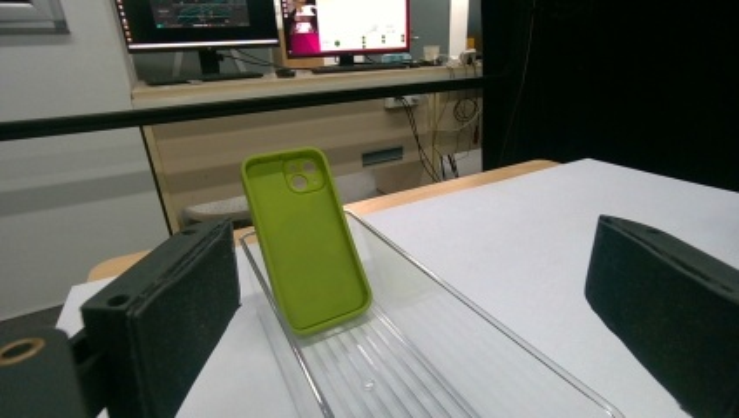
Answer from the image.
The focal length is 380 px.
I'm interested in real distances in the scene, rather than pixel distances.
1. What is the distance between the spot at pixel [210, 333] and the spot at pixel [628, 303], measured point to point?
8.9 centimeters
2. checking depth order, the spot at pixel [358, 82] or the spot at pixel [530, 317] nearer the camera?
the spot at pixel [530, 317]
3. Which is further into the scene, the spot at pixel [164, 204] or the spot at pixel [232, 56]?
the spot at pixel [232, 56]
